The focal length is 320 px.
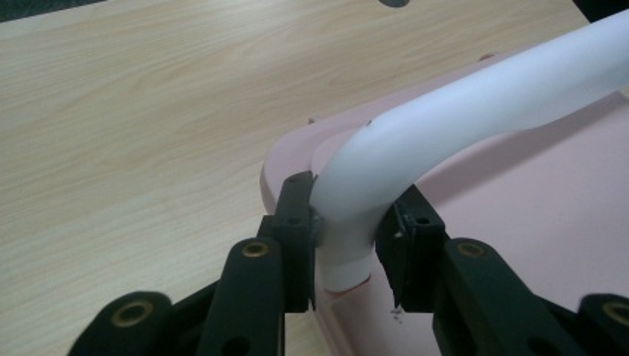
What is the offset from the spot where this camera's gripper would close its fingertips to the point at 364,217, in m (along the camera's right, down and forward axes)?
(0.004, 0.004, -0.023)

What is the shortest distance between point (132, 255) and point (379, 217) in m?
0.25

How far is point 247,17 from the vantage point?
14.15 inches

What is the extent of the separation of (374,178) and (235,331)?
50mm

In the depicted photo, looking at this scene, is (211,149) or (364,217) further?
(211,149)

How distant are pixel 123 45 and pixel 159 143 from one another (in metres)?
0.12

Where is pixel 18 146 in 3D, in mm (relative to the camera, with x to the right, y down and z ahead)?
(-263, -29, 284)

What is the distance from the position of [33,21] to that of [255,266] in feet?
1.34

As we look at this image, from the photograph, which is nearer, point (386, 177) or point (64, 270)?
point (386, 177)

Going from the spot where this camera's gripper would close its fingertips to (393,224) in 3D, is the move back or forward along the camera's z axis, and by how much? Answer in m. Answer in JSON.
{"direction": "back", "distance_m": 0.029}

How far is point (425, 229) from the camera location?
0.252 feet

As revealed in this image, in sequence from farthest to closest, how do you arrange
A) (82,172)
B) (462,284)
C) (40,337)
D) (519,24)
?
(519,24) > (82,172) > (40,337) > (462,284)

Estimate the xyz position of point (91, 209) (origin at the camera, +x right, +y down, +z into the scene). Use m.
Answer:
(-0.194, 0.027, 0.277)

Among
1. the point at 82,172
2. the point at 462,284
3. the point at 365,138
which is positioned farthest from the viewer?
the point at 82,172

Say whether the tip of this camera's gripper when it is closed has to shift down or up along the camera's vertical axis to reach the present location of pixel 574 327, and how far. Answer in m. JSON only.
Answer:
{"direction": "down", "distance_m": 0.020}

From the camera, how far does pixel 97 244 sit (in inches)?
10.62

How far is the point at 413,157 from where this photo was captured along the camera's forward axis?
8.4 centimetres

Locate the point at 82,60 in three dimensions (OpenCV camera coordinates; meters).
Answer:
(-0.231, -0.117, 0.317)

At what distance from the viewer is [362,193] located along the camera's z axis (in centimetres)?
8.7

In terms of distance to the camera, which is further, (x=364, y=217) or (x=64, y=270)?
(x=64, y=270)

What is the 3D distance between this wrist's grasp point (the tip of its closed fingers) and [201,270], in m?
0.21

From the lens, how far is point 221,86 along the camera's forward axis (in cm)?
33.0

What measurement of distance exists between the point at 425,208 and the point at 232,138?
10.20 inches

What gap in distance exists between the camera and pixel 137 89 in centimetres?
31.6

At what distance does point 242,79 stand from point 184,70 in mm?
59

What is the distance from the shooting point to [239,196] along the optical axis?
0.981 ft

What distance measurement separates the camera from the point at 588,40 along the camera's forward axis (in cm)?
8.5
